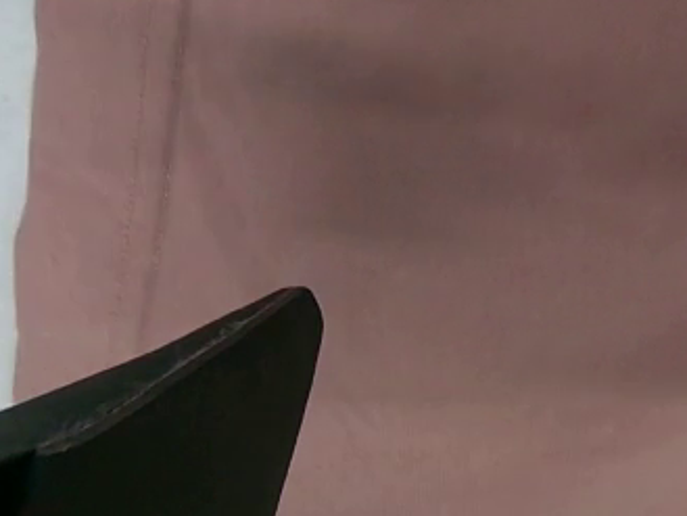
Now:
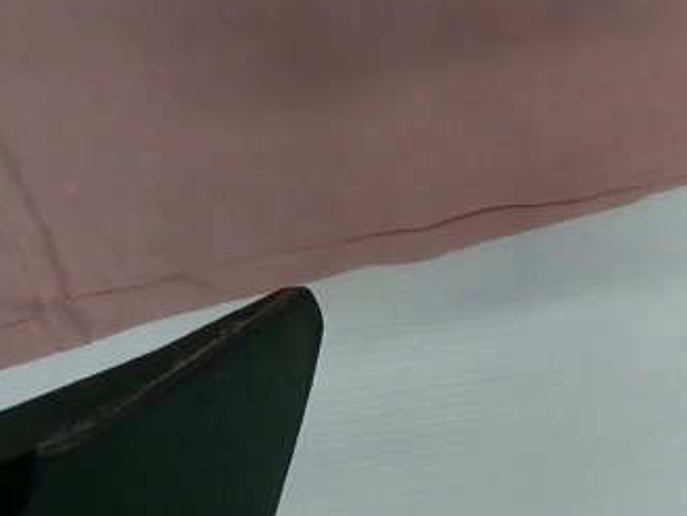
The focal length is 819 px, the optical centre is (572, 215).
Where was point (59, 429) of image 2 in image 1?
on the gripper
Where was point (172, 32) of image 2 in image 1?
[461, 112]
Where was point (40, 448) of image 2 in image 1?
on the gripper
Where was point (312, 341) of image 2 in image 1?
on the gripper
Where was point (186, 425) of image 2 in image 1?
on the gripper
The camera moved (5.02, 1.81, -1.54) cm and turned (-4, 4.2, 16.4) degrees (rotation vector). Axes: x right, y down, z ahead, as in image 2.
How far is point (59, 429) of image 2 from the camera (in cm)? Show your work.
In image 1: it moves with the camera, so can't triangulate
Depth ≈ 8.3 cm
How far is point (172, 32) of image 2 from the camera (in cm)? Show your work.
In image 1: (461, 112)
Lens distortion: small
With the camera's turn undone = (461, 112) rotated by (4, -4.2, -16.4) degrees = (365, 97)
Disparity in x = 365 - 172 = 193 px
Pixels from centre = 365 - 572 = -207 px
Depth = (focal length × move right - pixels from centre × move ahead) / disparity = (819 × 5.02 - (-207) × (-1.54)) / 193 = (4111.38 - 318.78) / 193 = 3792.6 / 193 = 19.7 cm
